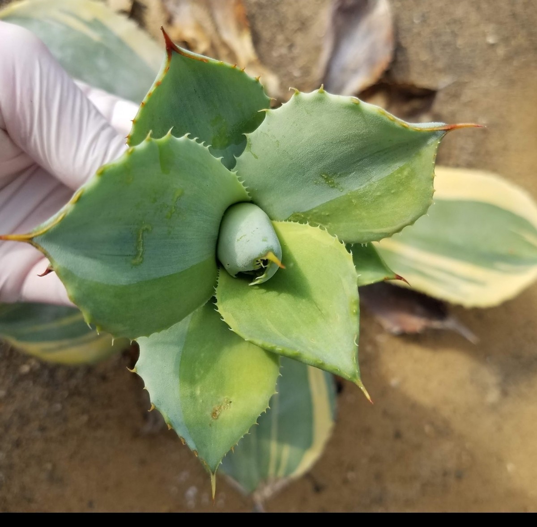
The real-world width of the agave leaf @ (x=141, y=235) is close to 4.7 cm.
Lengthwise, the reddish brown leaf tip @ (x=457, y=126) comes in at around 1.4 cm.
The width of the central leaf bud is 1.6 cm.
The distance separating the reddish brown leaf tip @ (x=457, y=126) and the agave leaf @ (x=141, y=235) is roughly 8.2 cm.
